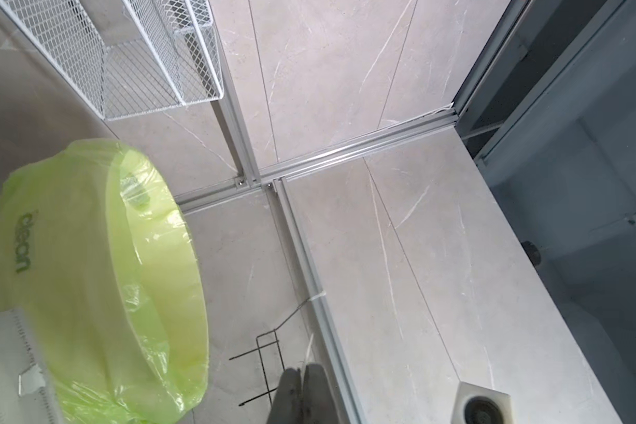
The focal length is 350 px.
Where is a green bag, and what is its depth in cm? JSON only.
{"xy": [91, 260], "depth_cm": 26.4}
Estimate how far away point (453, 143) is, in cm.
87.7
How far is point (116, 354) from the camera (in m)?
0.27
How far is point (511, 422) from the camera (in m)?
0.20
